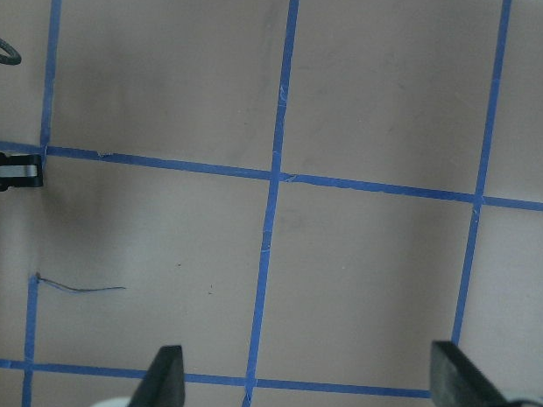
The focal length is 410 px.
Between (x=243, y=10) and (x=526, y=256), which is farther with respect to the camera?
(x=526, y=256)

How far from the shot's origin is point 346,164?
0.458 metres

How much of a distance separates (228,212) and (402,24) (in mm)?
283

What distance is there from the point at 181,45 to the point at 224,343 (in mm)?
332

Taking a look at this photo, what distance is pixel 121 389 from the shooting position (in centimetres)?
46.2

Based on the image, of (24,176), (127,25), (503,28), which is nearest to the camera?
(24,176)

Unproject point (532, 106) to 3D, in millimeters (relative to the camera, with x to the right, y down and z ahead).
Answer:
(301, -112, 467)

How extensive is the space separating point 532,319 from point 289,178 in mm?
345

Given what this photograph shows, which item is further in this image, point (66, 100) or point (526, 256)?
point (526, 256)

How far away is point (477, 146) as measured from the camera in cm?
46.7

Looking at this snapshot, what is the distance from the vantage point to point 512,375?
496 mm

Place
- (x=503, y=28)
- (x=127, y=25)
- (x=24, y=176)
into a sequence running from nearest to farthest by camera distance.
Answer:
1. (x=24, y=176)
2. (x=127, y=25)
3. (x=503, y=28)

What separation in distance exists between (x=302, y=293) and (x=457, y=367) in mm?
349

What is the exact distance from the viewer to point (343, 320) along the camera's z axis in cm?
47.4

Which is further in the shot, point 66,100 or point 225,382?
point 225,382

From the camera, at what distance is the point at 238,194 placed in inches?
17.80

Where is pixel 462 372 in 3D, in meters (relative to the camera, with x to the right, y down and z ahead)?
(0.057, 0.050, 0.121)

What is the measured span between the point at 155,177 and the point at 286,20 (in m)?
0.221

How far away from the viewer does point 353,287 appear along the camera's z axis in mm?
471

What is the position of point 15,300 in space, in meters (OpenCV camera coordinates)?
(-0.280, 0.106, 0.444)

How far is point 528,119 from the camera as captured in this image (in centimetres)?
46.8

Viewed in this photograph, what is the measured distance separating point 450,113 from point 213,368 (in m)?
0.397

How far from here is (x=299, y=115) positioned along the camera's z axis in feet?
1.473
